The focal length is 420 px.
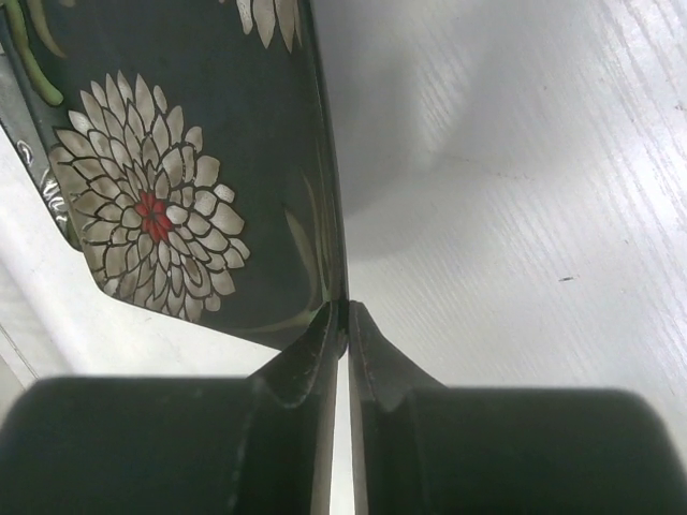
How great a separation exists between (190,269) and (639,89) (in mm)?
201

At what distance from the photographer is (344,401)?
0.931ft

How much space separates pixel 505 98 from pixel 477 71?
0.015m

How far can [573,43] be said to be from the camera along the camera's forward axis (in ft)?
0.466

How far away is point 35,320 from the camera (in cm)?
41.1

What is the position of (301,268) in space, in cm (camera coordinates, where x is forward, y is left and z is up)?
(18.2, 1.9, -0.2)

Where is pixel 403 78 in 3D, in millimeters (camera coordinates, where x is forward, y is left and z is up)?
(169, -24, 75)

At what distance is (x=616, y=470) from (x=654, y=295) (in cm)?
18.0

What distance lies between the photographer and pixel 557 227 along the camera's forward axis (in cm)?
17.4

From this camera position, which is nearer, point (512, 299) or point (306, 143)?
point (306, 143)

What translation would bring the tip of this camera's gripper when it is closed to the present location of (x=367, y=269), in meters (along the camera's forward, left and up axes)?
(0.074, -0.013, 0.014)

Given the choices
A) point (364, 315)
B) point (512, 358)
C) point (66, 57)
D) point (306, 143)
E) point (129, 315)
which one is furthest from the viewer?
point (129, 315)

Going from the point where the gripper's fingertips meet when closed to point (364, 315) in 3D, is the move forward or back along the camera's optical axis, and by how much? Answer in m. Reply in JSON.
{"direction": "back", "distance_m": 0.023}

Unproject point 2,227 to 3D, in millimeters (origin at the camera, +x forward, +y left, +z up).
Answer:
(351, 290, 30)

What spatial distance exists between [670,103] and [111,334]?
406mm

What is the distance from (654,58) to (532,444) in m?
0.159

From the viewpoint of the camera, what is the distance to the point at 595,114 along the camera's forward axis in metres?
0.150

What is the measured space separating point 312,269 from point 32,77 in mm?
158

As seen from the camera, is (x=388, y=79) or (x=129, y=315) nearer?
(x=388, y=79)

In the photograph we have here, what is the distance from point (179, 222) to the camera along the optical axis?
0.200 m

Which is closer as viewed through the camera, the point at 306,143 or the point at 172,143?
the point at 306,143

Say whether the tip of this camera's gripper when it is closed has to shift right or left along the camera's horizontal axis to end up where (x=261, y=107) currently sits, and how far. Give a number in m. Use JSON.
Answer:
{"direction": "left", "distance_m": 0.030}

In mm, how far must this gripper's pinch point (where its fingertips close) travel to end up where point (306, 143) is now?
65

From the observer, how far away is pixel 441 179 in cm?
18.4

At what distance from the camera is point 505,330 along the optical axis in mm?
208

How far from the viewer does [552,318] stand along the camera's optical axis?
19.5 cm

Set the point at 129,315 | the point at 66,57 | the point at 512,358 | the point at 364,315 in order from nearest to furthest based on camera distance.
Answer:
the point at 364,315 < the point at 66,57 < the point at 512,358 < the point at 129,315
